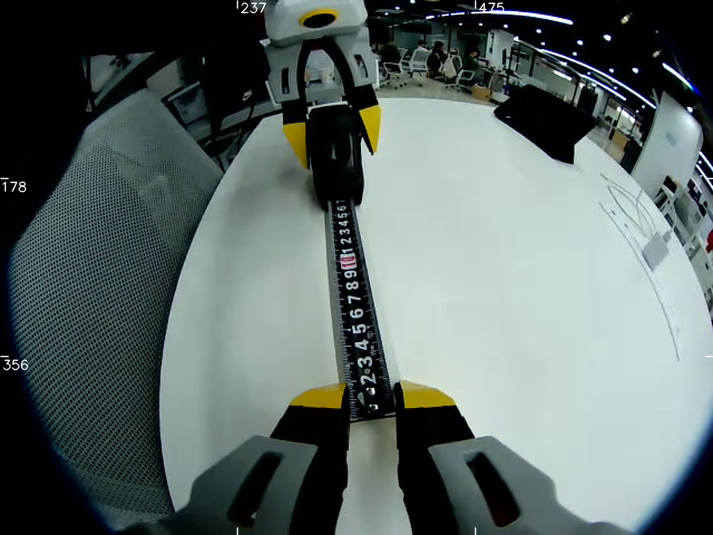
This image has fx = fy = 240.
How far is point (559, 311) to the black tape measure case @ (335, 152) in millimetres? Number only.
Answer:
223
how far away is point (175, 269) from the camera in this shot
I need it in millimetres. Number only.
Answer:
197
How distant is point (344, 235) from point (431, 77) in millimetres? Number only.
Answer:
5104
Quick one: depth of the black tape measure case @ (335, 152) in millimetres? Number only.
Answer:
170
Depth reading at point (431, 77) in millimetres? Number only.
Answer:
3302
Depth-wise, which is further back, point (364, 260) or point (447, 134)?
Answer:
point (447, 134)
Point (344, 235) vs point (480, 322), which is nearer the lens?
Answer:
point (480, 322)
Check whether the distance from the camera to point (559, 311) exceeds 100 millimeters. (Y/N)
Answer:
Y
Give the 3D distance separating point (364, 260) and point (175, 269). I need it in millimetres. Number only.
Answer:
210
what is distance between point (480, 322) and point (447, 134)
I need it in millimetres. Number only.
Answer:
319
